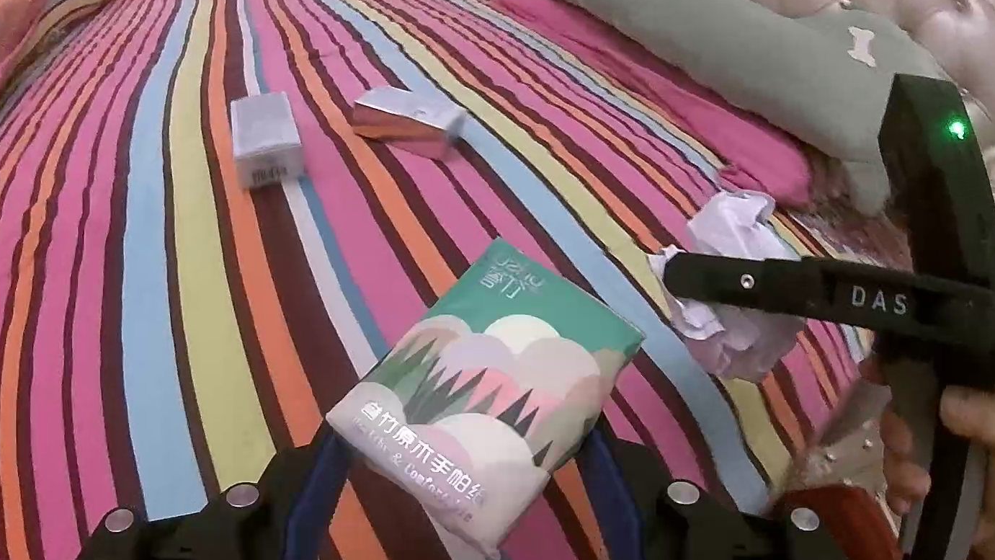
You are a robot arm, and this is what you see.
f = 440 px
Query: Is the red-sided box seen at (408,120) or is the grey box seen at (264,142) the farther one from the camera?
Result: I'd go with the red-sided box.
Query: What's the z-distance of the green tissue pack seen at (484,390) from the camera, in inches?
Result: That's 3.7 in.
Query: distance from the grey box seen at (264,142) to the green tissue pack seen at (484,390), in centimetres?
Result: 24.9 cm
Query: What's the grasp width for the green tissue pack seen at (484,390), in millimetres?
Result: About 47 mm, judging by the image.
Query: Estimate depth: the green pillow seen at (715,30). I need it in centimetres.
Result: Approximately 42.1 cm.
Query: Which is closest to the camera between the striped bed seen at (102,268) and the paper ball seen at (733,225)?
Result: The closer one is the paper ball.
